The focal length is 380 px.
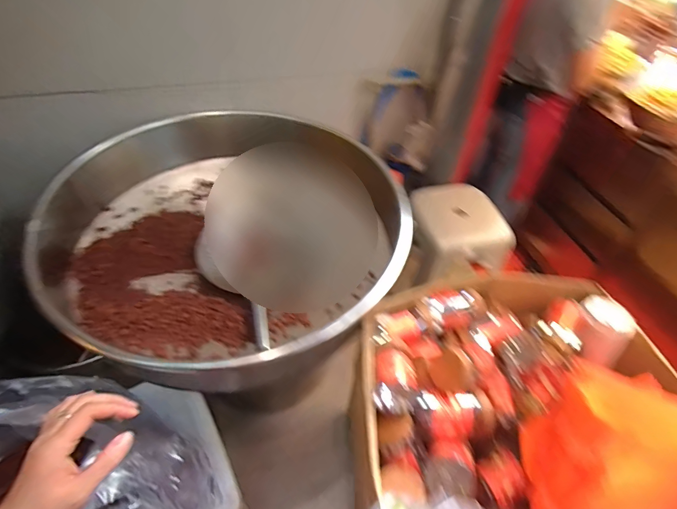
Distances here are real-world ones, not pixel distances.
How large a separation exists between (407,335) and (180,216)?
0.778m

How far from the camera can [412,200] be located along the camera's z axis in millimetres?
1286

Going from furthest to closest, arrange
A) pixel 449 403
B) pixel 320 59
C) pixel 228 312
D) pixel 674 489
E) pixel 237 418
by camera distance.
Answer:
pixel 320 59 → pixel 237 418 → pixel 228 312 → pixel 449 403 → pixel 674 489

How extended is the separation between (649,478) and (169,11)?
1.174m

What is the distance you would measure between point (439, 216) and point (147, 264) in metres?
0.887

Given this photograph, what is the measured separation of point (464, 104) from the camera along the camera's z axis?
1.273 m

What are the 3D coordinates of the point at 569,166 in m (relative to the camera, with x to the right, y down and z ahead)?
(1.010, -0.379, 1.634)

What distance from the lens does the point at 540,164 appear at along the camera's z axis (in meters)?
1.565

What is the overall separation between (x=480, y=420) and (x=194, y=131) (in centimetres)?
109.5

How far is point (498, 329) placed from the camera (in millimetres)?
855

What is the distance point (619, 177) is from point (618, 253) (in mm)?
339

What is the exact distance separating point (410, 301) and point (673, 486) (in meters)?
0.512

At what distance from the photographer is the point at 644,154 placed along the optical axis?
147.9cm

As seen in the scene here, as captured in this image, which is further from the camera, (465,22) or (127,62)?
(465,22)

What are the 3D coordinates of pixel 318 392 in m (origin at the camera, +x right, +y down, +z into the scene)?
(-0.068, 0.473, 1.310)

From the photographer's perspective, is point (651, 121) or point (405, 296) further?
point (651, 121)

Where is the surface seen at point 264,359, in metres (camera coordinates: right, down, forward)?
(-0.130, 0.187, 0.683)

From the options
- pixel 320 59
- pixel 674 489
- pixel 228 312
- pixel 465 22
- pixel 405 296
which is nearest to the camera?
pixel 674 489

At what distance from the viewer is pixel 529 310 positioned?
3.185 ft

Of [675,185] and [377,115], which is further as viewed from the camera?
[675,185]

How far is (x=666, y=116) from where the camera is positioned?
1200mm

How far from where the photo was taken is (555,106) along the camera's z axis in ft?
4.408

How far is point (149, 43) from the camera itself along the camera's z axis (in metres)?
0.878
